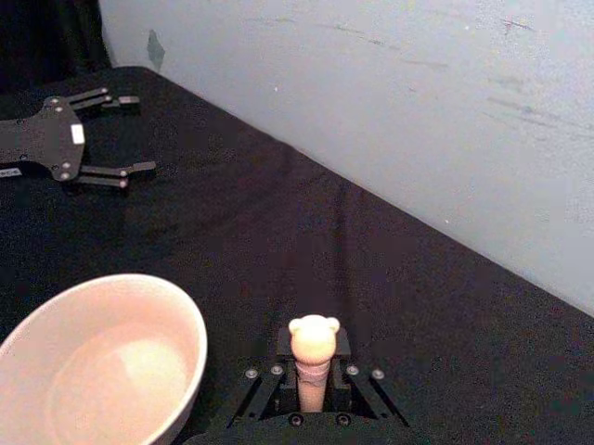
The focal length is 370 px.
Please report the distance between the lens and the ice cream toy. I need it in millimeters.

139mm

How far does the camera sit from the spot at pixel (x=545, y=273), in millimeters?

375mm

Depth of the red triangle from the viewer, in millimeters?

not in view

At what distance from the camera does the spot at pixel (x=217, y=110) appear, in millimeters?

624mm

